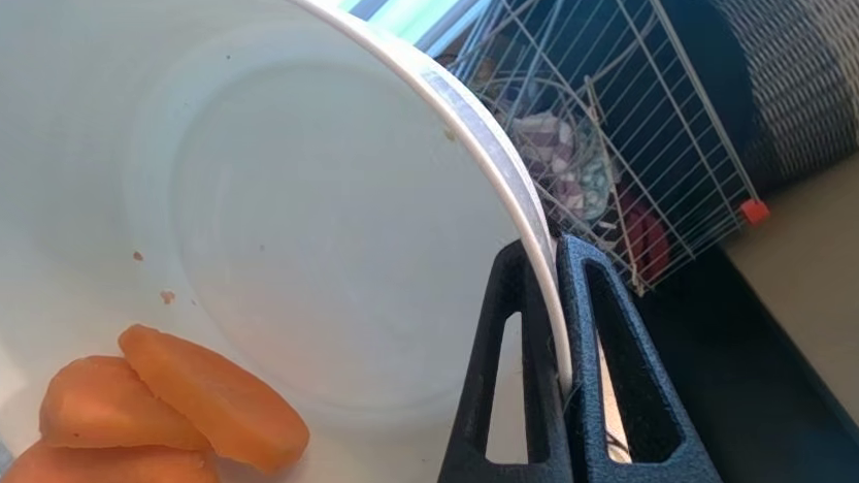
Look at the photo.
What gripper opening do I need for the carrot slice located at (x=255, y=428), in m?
0.019 m
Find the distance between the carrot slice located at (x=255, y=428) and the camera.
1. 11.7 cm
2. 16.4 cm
2. 16.4 cm
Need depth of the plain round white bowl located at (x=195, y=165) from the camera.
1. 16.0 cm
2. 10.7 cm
1. 16.0 cm
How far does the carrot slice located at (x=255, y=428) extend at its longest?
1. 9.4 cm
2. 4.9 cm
2. 4.9 cm
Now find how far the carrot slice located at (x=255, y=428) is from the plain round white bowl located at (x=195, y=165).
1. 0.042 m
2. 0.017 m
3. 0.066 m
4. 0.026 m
3. 0.066 m
